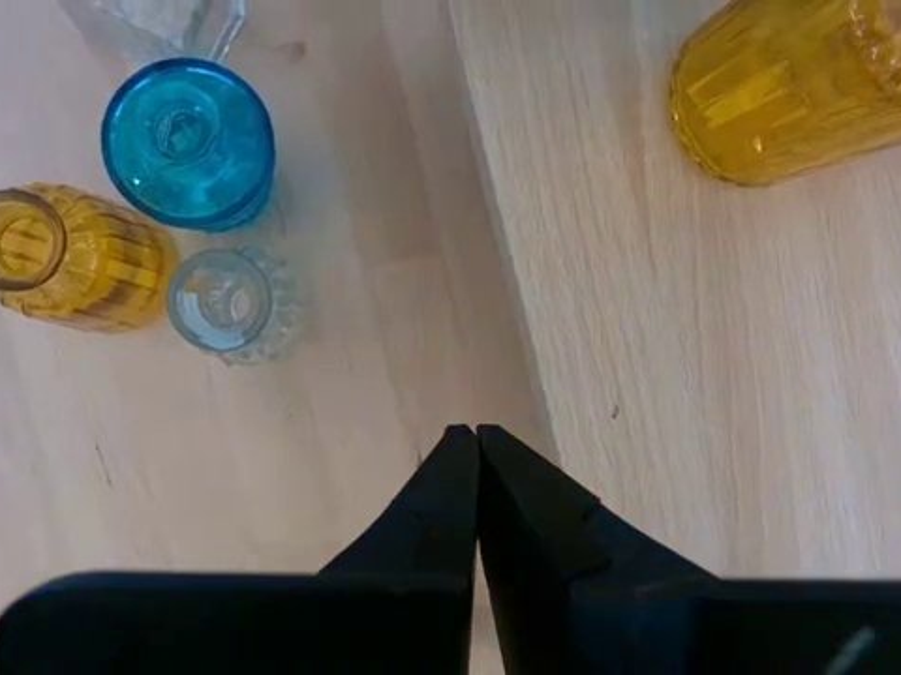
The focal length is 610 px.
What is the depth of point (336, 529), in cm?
34.2
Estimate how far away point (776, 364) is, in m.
0.22
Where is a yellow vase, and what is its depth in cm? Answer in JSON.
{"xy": [64, 254], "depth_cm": 22.1}
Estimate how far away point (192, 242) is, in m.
0.33
